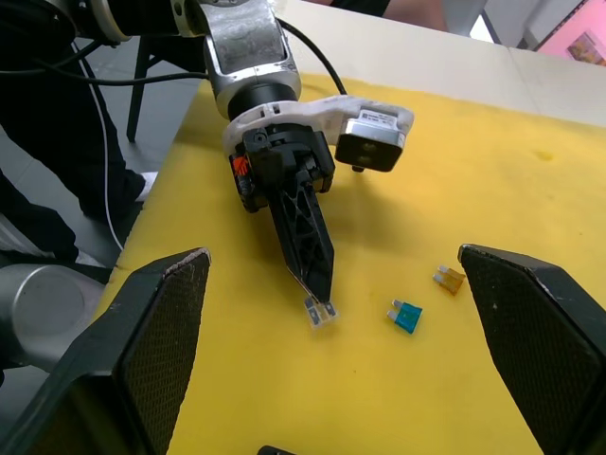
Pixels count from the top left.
Tell me the distance between the camera and the tiny grey-white fuse near x=319, y=311.
A: 22.6 cm B: 13.7 cm
A
In this picture, how far from the camera is the spot at pixel x=538, y=171?
A: 17.7 cm B: 35.4 cm
B
Which one's further back, the spot at pixel x=401, y=352 or the spot at pixel x=502, y=373?
A: the spot at pixel x=401, y=352 B: the spot at pixel x=502, y=373
A
Please verify whether the lens is less than 4 cm from the spot at pixel x=152, y=338.
A: No B: Yes
A
